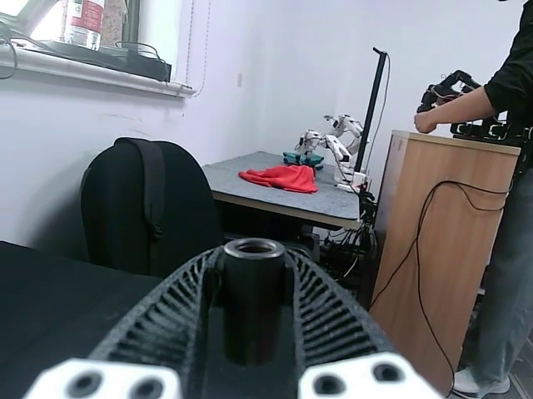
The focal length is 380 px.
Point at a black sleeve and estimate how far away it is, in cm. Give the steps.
Location: (251, 291)
Opposite edges: (251, 238), (251, 364)
Apparent size = 364 - 238 = 126 px
Actual size ~ 4.3 cm
Distance from the camera = focal length * actual size / apparent size = 380 * 4.3 / 126 = 13.0 cm
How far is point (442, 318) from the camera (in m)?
1.03
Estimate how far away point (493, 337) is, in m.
1.08
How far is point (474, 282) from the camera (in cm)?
99.2
